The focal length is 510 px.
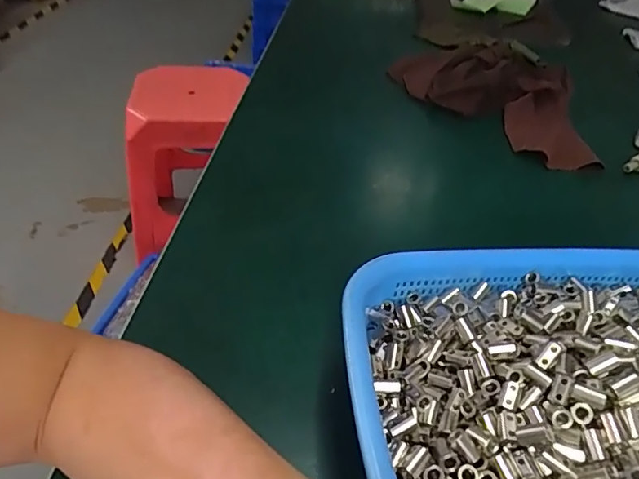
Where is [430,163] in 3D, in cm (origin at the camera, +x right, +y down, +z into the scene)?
(15.4, -10.5, 71.5)

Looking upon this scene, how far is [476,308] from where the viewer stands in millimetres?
317

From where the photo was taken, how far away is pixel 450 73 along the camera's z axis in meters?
0.66

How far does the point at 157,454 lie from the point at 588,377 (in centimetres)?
20.8

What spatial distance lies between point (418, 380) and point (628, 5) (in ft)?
3.89

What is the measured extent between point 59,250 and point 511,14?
1.41 metres

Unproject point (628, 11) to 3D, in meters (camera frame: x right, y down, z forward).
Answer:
(0.657, -0.483, 1.102)

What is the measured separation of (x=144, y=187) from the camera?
1.31 metres

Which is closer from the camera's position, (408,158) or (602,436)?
(602,436)

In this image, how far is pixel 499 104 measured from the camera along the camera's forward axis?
2.241 ft

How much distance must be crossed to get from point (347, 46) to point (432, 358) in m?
0.91

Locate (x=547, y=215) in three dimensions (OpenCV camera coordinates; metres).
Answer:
(0.260, -0.028, 0.588)

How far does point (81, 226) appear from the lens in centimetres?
162.2

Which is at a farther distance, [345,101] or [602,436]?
[345,101]

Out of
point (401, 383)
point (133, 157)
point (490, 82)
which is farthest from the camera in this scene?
point (133, 157)

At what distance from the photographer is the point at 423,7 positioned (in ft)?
3.27

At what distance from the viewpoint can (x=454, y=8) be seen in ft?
3.07

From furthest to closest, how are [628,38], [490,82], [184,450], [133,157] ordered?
[133,157]
[628,38]
[490,82]
[184,450]

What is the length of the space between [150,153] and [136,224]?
0.844 ft

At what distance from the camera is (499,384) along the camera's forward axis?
0.27 m

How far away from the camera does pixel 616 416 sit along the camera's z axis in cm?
24.6

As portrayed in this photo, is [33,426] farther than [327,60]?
No

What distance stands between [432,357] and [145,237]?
4.177 ft
